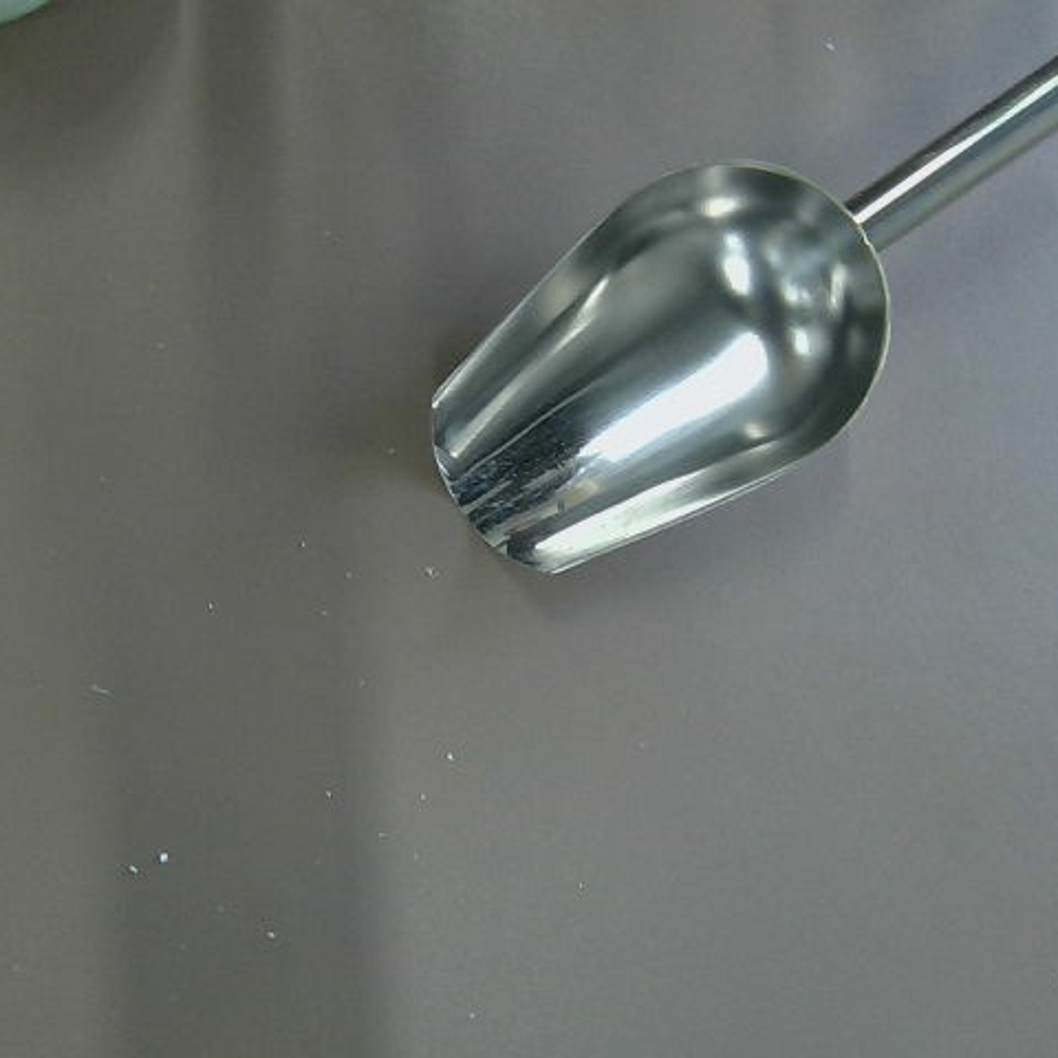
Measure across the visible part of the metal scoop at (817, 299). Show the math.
True size ≈ 8.0 cm
Edges: (727, 164), (871, 380)
Size in the image = sqrt((871 - 727)^2 + (380 - 164)^2) = 260 px
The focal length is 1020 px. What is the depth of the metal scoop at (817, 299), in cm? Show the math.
Distance = focal length * true size / size in the image = 1020 * 8.0 / 260 = 31.4 cm
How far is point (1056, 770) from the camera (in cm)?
34.1
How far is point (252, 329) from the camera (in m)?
0.348
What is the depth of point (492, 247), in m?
0.348
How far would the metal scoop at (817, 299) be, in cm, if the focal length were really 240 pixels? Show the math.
Distance = focal length * true size / size in the image = 240 * 8.0 / 260 = 7.4 cm
